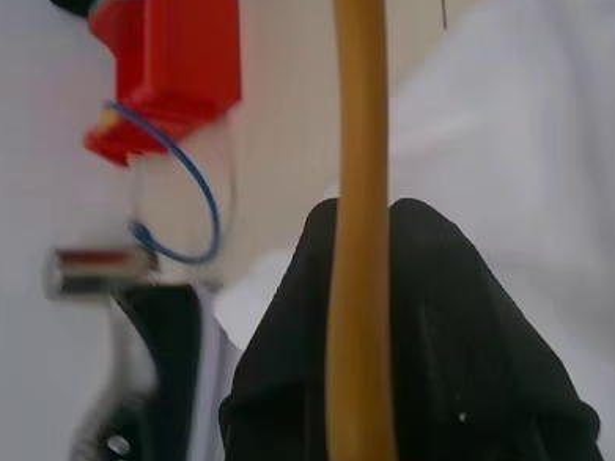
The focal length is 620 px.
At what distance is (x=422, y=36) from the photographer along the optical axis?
12.19 inches

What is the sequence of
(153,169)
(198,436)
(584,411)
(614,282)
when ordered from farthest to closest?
(153,169), (198,436), (614,282), (584,411)

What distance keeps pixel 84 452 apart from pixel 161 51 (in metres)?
0.292

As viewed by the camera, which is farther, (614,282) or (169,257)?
(169,257)

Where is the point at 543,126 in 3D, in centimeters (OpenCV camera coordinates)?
(9.1, -4.0, 23.5)

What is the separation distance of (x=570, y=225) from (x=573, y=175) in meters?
0.018

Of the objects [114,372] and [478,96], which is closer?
[478,96]

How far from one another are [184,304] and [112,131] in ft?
0.504

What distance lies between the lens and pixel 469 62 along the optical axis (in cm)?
27.5

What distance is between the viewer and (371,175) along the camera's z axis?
0.227 ft

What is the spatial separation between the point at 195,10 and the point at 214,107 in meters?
0.076

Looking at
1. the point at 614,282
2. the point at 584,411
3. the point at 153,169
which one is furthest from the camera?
the point at 153,169

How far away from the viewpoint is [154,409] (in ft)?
1.440

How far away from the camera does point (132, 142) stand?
0.523 meters

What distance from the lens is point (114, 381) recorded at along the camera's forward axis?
468mm

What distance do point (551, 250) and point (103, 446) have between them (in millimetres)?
352

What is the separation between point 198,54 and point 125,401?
257mm

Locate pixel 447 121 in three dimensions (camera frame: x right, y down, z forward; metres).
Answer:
(0.065, -0.051, 0.284)

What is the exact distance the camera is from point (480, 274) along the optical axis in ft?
0.227

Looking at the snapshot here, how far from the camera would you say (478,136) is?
0.874ft

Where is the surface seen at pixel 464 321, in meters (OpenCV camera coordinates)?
(0.016, 0.009, 0.065)

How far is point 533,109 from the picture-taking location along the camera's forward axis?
240mm
